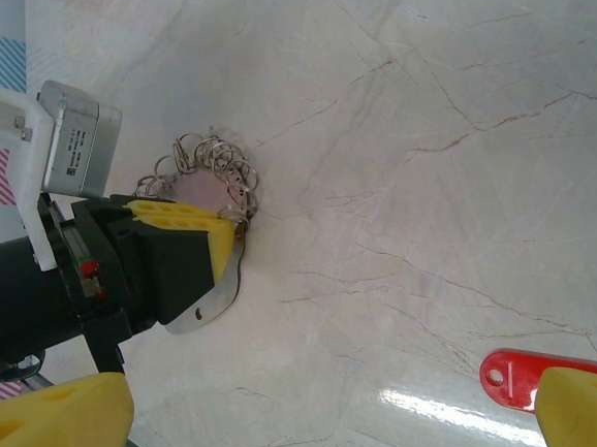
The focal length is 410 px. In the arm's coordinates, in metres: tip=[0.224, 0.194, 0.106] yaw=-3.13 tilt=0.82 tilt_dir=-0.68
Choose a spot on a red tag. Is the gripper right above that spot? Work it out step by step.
Red tag: pixel (527, 374)
Where the gripper would land: (482, 327)
Gap right in the picture ≈ 0.018 m
Gap up in the picture ≈ -0.015 m
Picture right, in the arm's axes = (cos(yaw), sin(yaw)) = (cos(-3.13), sin(-3.13)) = (-1.000, -0.012)
Picture up, in the arm's axes = (-sin(yaw), cos(yaw)) = (0.012, -1.000)
Move = gap right × picture right + gap up × picture up = 0.018 × (-1.000, -0.012) + (-0.015) × (0.012, -1.000) = (-0.018, 0.015) m
Target = tip + move = (0.224, 0.194) + (-0.018, 0.015) = (0.206, 0.209) m
Distance to move = √((-0.018)² + 0.015²) = 0.023 m
Lined up (within 0.02 m)? 0.023 ≥ 0.02, so no
